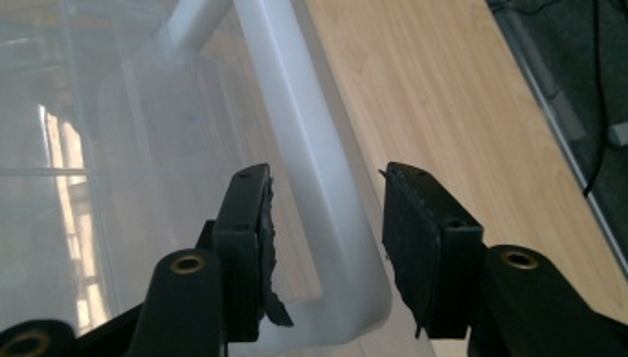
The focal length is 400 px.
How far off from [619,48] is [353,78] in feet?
4.638

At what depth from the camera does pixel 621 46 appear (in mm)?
1373

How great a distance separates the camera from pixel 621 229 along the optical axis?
1.181 metres

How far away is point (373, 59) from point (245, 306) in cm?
38.7

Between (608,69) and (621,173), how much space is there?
36.3cm

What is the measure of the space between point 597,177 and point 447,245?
4.601ft

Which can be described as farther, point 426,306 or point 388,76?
point 388,76

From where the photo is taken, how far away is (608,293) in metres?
0.397

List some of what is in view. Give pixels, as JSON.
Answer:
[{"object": "handle", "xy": [302, 157]}]

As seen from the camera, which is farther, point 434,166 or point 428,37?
point 428,37

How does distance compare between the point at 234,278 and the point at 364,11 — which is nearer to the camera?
the point at 234,278

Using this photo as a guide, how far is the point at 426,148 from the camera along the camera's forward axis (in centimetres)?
40.5

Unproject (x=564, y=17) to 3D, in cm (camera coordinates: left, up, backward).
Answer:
(-84.8, 54.6, -137.0)

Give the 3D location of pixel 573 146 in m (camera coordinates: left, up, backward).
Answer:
(-0.781, 0.098, -1.230)

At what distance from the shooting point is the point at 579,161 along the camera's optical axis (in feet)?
3.995

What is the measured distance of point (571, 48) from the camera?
1.338 metres

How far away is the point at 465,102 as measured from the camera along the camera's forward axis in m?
0.428

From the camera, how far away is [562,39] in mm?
1343
